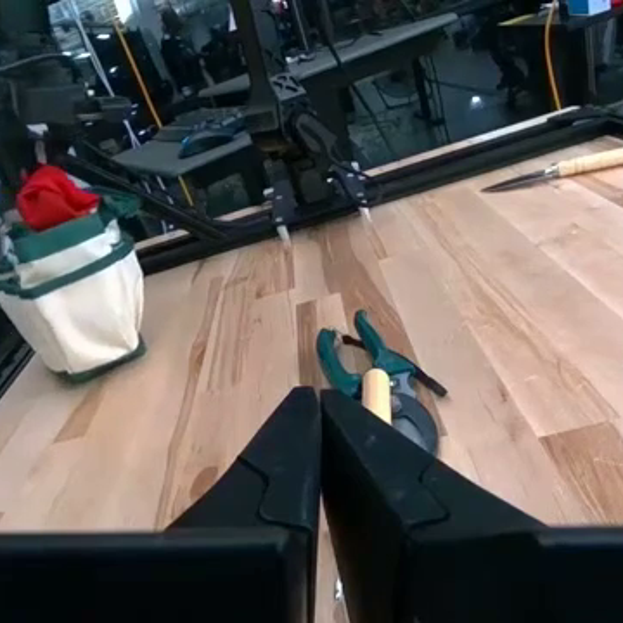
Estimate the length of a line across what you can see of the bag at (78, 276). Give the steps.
Actual size ≈ 14.1 cm
Edges: (56, 228), (120, 364)
Apparent size = √((120 - 56)² + (364 - 228)²) = 150 px
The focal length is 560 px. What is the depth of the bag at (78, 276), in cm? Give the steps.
Depth = focal length × actual size / apparent size = 560 × 14.1 / 150 = 52.6 cm
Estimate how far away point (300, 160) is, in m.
0.72
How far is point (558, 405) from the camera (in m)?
0.32
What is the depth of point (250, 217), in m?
0.80
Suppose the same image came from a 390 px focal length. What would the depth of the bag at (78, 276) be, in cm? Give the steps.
Depth = focal length × actual size / apparent size = 390 × 14.1 / 150 = 36.7 cm
